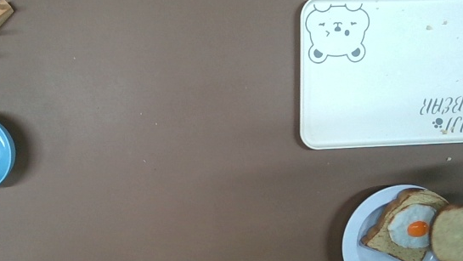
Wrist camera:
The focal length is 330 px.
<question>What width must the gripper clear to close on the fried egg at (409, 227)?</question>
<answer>6.7 cm</answer>
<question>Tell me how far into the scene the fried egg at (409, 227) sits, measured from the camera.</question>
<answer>58.7 cm</answer>
